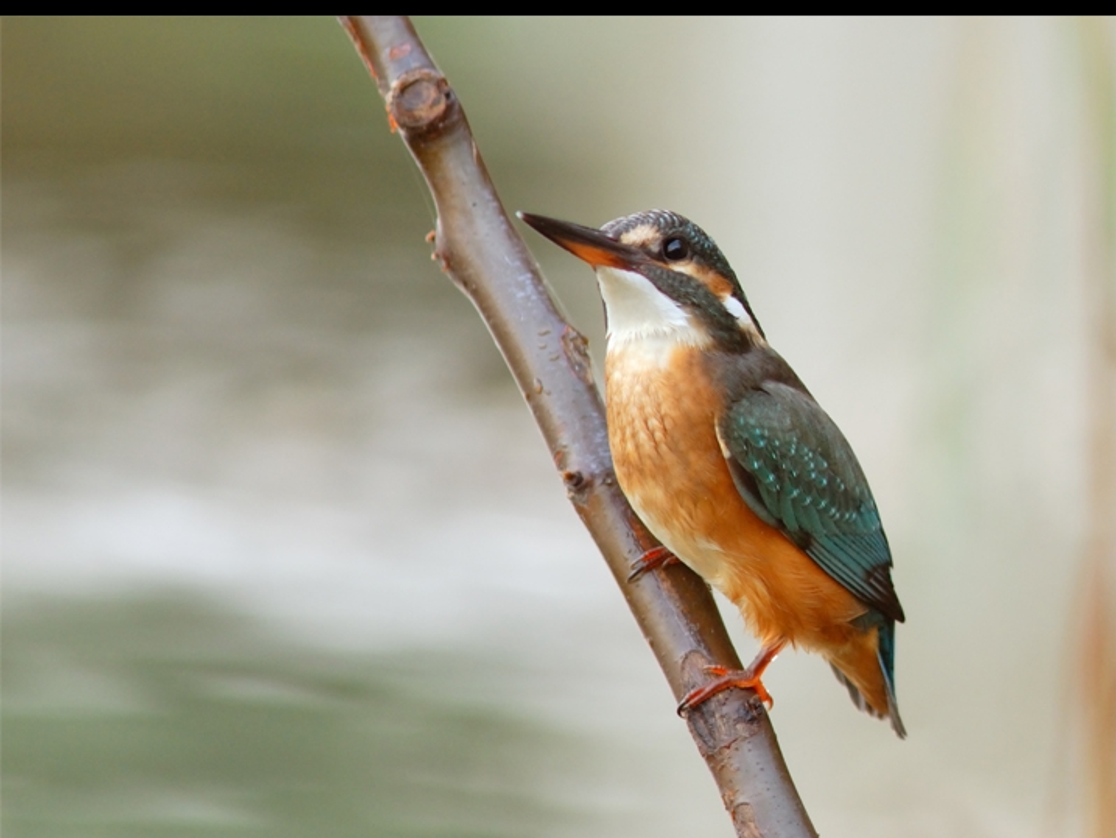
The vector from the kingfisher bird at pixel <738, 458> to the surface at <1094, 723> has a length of ninety-four millimetres.
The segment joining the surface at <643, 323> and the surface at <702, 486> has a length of thirty-nine millimetres.
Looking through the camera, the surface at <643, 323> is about three hundred seventy-three millimetres away.
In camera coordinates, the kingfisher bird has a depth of three hundred sixty-nine millimetres.
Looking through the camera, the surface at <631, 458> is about three hundred sixty-one millimetres away.
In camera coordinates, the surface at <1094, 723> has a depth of three hundred fifty-seven millimetres.
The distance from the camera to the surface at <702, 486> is three hundred sixty-seven millimetres.
